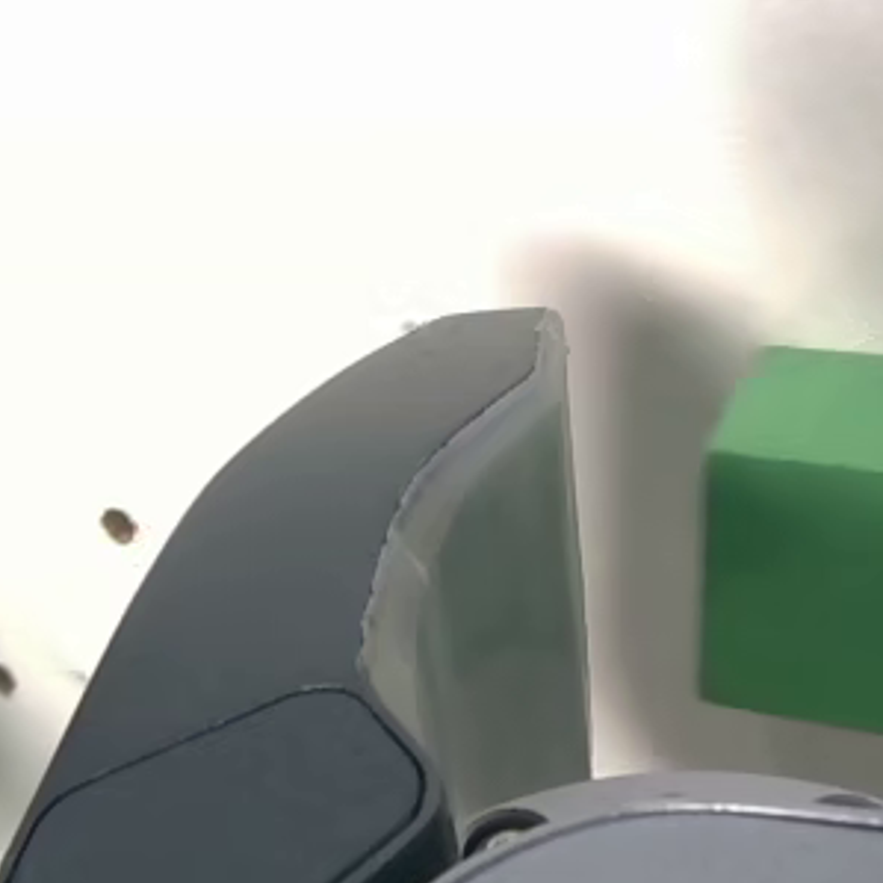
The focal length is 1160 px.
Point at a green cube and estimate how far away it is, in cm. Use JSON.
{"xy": [863, 476], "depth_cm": 14.3}
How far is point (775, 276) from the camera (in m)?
0.177
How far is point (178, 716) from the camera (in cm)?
7.5
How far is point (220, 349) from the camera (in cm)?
21.6
